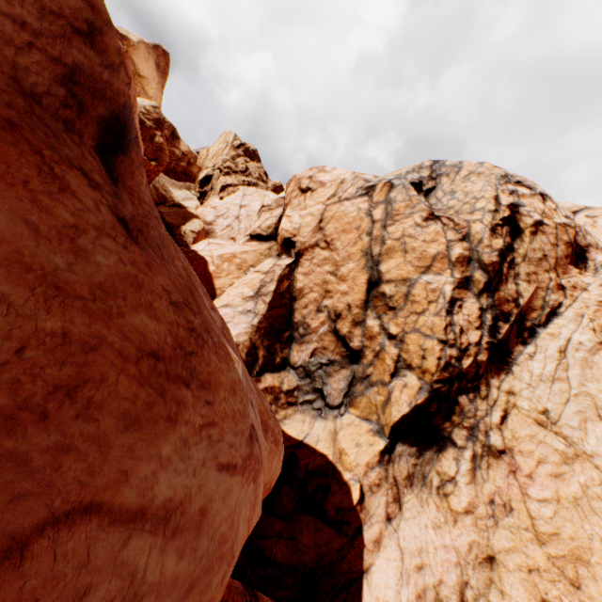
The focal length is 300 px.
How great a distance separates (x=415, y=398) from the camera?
49.4 ft

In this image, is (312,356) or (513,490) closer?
(513,490)

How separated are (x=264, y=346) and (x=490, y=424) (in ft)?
41.3

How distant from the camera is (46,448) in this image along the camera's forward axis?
1.45 metres

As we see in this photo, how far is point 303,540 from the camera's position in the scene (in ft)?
38.3

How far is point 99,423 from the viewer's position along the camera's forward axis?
1719 millimetres

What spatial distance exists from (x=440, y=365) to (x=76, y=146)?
15787mm

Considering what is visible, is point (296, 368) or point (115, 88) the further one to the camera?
point (296, 368)

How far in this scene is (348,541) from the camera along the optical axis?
39.2 ft

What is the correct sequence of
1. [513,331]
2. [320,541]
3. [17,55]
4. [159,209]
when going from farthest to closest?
[159,209] > [513,331] > [320,541] > [17,55]

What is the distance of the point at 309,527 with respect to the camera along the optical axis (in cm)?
1240

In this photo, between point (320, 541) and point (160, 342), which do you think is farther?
point (320, 541)

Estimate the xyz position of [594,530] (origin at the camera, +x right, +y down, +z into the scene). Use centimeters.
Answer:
(1254, 981, 1284)

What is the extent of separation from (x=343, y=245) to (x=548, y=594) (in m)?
18.1

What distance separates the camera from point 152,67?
151 ft

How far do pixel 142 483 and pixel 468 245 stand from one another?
18.4 metres

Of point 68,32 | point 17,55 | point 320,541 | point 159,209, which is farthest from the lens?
point 159,209

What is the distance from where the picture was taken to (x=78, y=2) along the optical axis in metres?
1.97

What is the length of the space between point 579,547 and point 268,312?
17748 millimetres

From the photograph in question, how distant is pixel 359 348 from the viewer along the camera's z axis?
17.5 m

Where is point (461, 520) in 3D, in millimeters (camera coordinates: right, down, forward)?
(7176, 9828, 13469)

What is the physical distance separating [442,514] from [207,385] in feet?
52.8

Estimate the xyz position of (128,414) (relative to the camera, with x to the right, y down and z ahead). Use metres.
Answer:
(-1.09, 0.72, 1.90)
